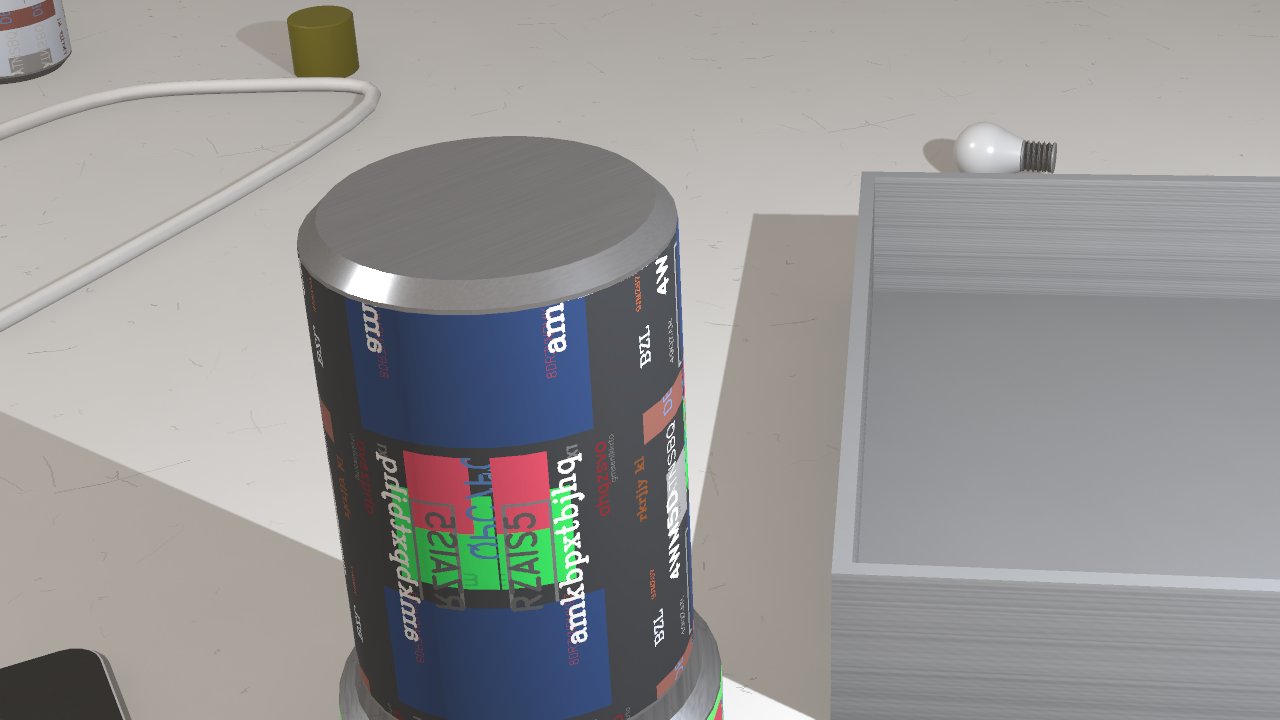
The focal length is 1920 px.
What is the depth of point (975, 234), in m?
0.623
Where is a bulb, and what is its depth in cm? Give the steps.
Position in the image: (1000, 151)
Endpoints: (954, 147), (1056, 148)
Size in pixels = √((1056 - 954)² + (148 - 147)²) = 102 px
Real size ≈ 3.7 cm
Distance from the camera = focal length · real size / size in pixels = 1920 · 3.7 / 102 = 69.6 cm
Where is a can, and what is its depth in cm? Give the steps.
Position in the image: (506, 427)
Endpoints: (325, 437), (685, 423)
Size in pixels = √((685 - 325)² + (437 - 423)²) = 360 px
Real size ≈ 7.1 cm
Distance from the camera = focal length · real size / size in pixels = 1920 · 7.1 / 360 = 37.9 cm
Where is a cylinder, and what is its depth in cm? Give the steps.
Position in the image: (323, 42)
Endpoints: (290, 46), (355, 38)
Size in pixels = √((355 - 290)² + (46 - 38)²) = 65 px
Real size ≈ 2.9 cm
Distance from the camera = focal length · real size / size in pixels = 1920 · 2.9 / 65 = 85.7 cm
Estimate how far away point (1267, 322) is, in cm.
60.8
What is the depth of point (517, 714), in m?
0.387
